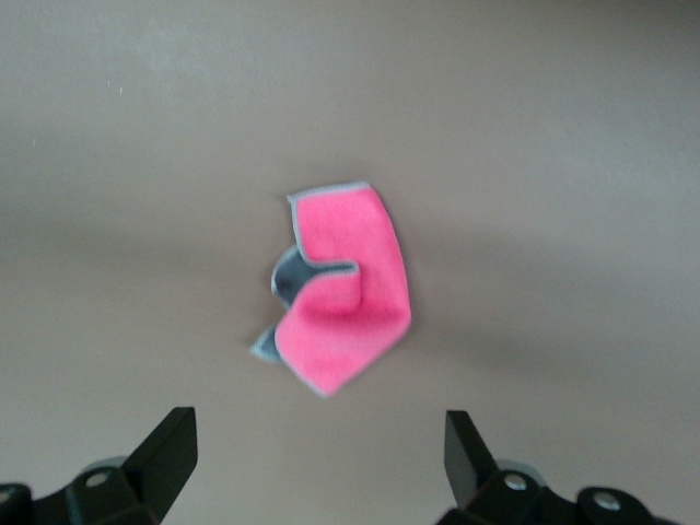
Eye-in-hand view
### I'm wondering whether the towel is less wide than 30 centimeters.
Yes.

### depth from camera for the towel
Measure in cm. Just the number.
40.7

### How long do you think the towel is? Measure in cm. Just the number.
21.8

